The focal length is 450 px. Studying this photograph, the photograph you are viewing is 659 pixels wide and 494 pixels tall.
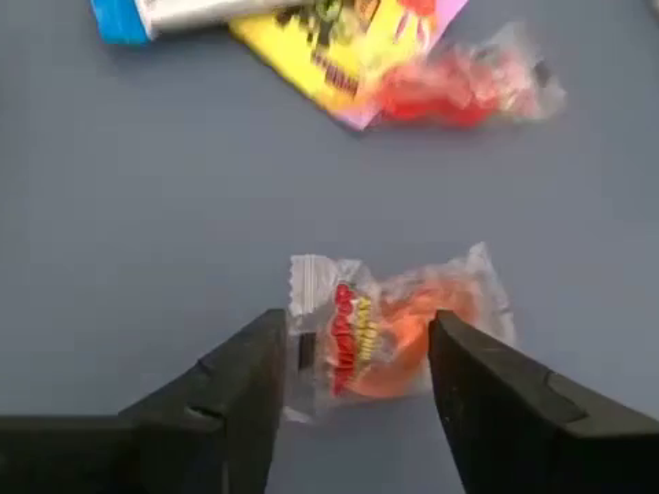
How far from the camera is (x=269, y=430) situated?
0.274ft

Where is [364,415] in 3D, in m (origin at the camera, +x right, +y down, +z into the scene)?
(0.009, 0.041, 0.109)

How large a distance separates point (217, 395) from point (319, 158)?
0.293 feet

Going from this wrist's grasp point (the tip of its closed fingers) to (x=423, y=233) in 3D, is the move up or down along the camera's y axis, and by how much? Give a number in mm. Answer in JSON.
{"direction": "up", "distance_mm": 23}

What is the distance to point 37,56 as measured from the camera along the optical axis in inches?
4.95

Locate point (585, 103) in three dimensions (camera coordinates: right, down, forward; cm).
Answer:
(10.0, -5.6, 17.5)

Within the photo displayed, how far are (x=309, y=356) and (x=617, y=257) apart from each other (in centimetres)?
11.2

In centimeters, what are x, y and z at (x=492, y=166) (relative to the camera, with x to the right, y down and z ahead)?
(5.5, -2.7, 15.2)

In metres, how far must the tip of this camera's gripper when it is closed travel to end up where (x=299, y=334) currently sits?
0.01

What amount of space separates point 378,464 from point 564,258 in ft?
0.29

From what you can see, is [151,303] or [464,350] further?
[151,303]

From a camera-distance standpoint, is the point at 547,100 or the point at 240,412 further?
the point at 547,100

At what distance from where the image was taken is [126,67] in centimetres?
13.2

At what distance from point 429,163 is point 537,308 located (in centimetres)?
5.6

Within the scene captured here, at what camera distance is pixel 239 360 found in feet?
0.24

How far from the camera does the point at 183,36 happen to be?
5.51 inches

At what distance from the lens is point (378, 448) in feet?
0.36

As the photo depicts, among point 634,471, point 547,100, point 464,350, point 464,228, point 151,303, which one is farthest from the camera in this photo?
point 547,100

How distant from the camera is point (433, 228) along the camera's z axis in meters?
0.14

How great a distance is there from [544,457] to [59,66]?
150 mm

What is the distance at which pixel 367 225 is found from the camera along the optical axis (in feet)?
0.43

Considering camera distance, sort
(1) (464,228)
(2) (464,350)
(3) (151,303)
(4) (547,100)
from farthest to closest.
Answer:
(4) (547,100) > (1) (464,228) > (3) (151,303) > (2) (464,350)

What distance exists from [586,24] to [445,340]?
6.97 inches

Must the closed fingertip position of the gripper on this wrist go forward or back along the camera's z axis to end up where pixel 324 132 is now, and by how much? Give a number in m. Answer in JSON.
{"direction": "forward", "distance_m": 0.031}

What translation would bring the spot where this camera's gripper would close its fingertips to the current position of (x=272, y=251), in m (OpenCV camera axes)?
(-0.024, -0.018, 0.013)

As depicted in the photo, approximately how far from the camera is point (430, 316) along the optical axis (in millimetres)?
115

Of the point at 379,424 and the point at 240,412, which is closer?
the point at 240,412
